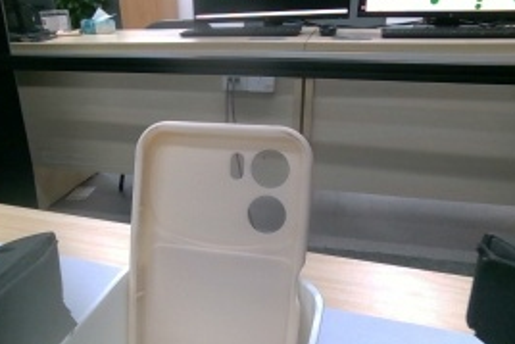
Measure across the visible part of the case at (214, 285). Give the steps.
True size ≈ 8.1 cm
Opposite edges: (131, 282), (298, 290)
Size in pixels = √((298 − 131)² + (290 − 282)²) = 167 px
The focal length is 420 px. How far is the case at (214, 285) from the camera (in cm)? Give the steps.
Distance = focal length × true size / size in pixels = 420 × 8.1 / 167 = 20.4 cm
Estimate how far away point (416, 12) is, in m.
1.407
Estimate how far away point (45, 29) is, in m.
1.771
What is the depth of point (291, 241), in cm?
19.2
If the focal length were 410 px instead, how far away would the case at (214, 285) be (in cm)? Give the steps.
Distance = focal length × true size / size in pixels = 410 × 8.1 / 167 = 19.9 cm
